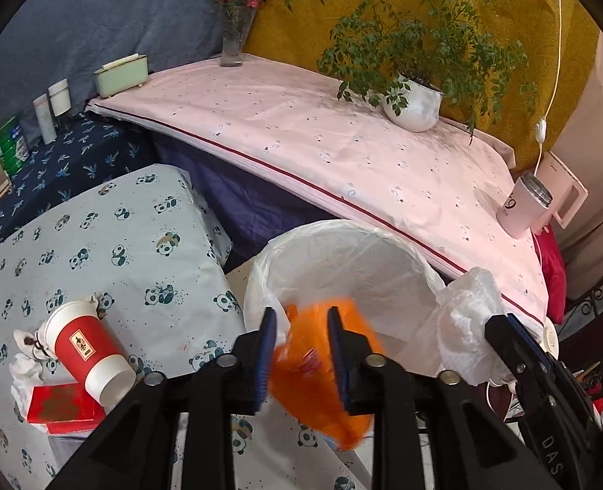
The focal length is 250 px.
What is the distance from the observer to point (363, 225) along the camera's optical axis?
32.6cm

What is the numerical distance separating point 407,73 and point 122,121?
83.5 cm

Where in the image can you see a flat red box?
[61,406]

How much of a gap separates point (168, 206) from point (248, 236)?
0.448 meters

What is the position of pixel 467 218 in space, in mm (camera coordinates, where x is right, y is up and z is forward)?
(287, 47, 359)

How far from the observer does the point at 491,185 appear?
48.9 centimetres

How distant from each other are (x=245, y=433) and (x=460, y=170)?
2.073 ft

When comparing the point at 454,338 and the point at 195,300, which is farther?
the point at 195,300

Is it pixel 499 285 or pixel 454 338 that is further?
pixel 499 285

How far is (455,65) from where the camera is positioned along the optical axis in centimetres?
36.5

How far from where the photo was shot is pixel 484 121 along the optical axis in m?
0.588

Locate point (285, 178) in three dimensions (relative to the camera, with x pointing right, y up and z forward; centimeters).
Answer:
(-2.4, 9.7, 35.4)

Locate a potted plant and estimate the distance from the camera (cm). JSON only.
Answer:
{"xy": [412, 105], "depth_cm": 49.9}

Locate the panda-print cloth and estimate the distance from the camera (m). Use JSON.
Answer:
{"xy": [120, 249], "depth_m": 0.256}

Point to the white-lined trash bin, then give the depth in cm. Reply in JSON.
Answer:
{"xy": [341, 262], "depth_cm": 37.2}

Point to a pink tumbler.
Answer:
(523, 205)

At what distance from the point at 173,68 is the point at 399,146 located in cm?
92.6

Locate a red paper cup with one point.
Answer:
[87, 349]

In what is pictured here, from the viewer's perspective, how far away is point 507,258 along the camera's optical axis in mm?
309

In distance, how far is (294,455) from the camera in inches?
6.17

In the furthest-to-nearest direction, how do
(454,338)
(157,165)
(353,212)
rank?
(157,165)
(353,212)
(454,338)

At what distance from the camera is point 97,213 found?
28.5 centimetres

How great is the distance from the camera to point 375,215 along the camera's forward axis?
0.324 meters
